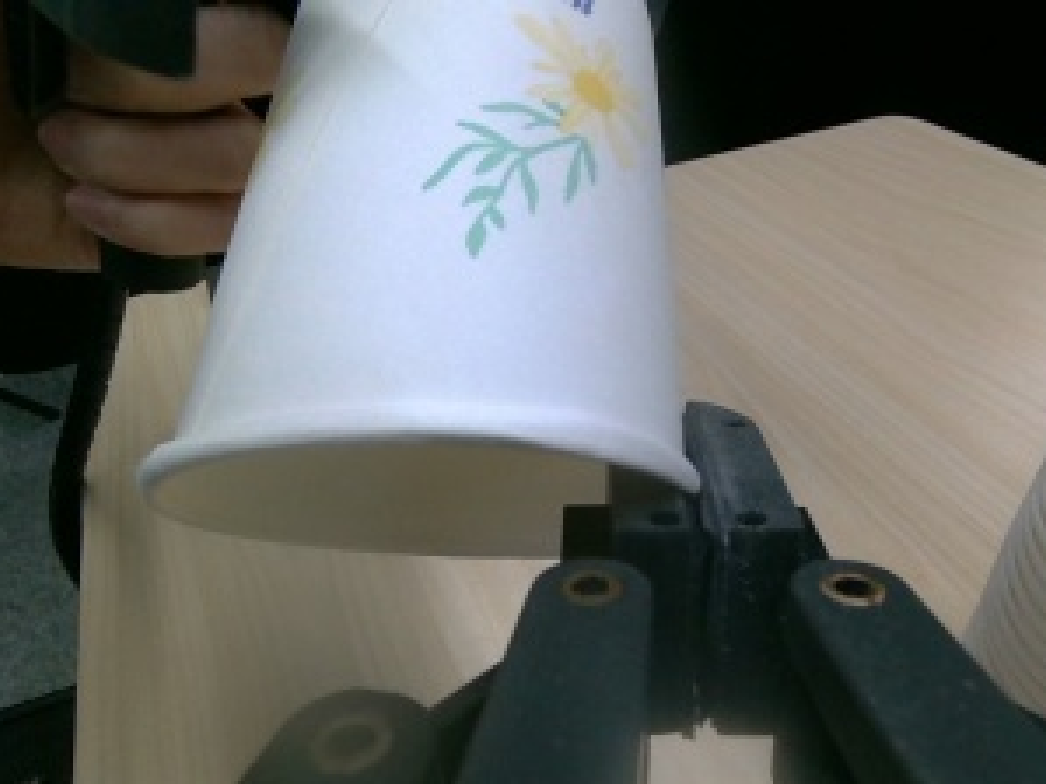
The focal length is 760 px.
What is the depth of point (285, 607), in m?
0.26
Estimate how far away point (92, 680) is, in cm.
24.0
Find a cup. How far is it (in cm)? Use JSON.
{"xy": [435, 383], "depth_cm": 7.4}
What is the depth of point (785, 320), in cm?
38.5
